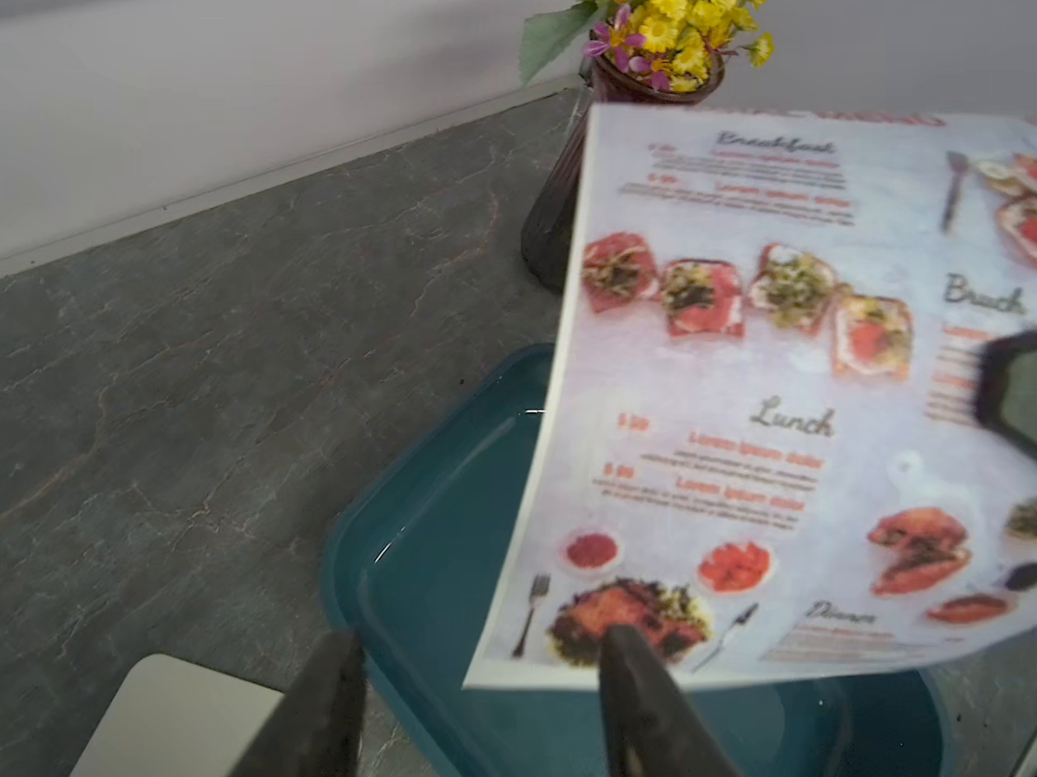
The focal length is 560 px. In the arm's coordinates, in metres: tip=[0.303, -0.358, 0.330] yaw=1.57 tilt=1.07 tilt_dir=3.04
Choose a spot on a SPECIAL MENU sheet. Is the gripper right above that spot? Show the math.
SPECIAL MENU sheet: pixel (779, 506)
Where the gripper would land: (392, 720)
Offset right in the picture ≈ 0.072 m
Offset up in the picture ≈ 0.030 m
Picture right, in the arm's axes = (cos(yaw), sin(yaw)) = (cos(1.57), sin(1.57)) = (0.001, 1.000)
Picture up, in the arm's axes = (-sin(yaw), cos(yaw)) = (-1.000, 0.001)
Move = offset right * picture right + offset up * picture up = 0.072 * (0.001, 1.000) + 0.030 * (-1.000, 0.001) = (-0.030, 0.072) m
Target = tip + move = (0.303, -0.358) + (-0.030, 0.072) = (0.273, -0.286) m
Distance to move = sqrt((-0.030)^2 + 0.072^2) = 0.078 m
Lined up (within 0.02 m)? 0.078 >= 0.02, so no
